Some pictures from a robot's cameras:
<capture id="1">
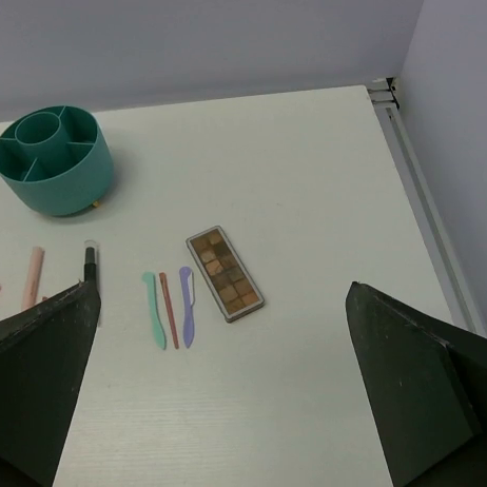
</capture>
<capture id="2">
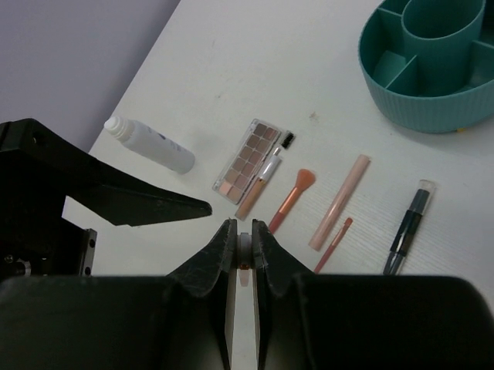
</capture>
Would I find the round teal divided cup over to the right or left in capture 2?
right
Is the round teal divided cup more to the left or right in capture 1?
left
